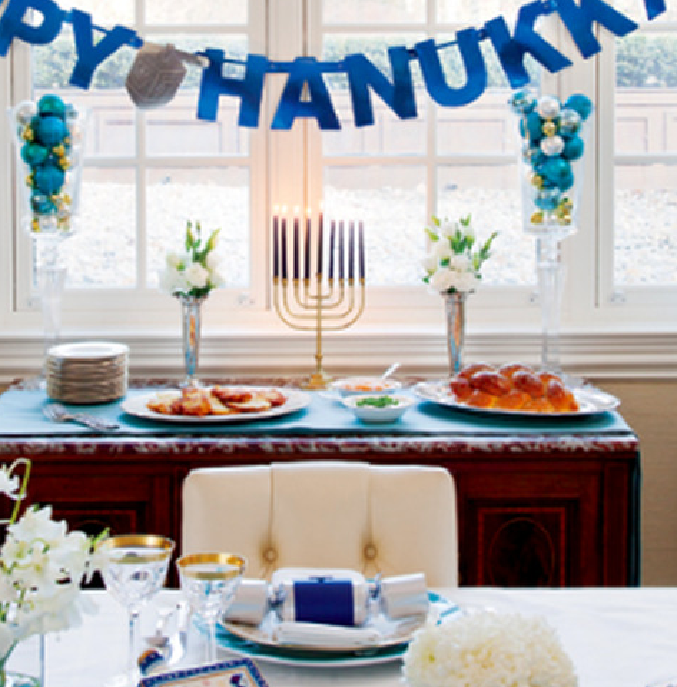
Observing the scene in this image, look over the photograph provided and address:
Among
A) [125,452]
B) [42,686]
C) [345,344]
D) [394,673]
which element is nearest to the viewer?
[42,686]

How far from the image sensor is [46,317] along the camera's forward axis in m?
3.00

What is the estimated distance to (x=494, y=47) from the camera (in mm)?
3223

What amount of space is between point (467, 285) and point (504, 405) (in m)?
0.34

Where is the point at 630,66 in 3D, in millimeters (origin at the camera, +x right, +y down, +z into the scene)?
(699, -664, 3344)

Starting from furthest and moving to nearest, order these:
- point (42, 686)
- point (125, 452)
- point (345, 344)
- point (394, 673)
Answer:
point (345, 344) → point (125, 452) → point (394, 673) → point (42, 686)

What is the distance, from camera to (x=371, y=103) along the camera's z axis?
3.22m

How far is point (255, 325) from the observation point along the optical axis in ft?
10.8

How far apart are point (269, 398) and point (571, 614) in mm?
1254

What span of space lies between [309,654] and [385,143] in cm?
202

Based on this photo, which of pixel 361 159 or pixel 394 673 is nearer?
pixel 394 673

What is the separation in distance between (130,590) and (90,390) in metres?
1.56

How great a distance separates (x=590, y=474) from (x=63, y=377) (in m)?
1.08

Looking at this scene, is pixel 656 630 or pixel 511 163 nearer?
pixel 656 630

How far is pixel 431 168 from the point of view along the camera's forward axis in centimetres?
332

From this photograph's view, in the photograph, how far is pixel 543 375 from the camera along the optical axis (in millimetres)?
2847

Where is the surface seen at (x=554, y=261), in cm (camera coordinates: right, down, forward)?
(47, -18, 302)

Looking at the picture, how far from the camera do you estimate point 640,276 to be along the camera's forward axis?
3.38 meters

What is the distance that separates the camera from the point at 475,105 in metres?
3.31

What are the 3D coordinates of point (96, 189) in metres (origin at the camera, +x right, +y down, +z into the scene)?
(-0.58, -0.37, 3.28)

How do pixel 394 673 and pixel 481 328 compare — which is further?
pixel 481 328

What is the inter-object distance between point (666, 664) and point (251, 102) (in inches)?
77.2

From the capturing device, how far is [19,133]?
2.96 metres
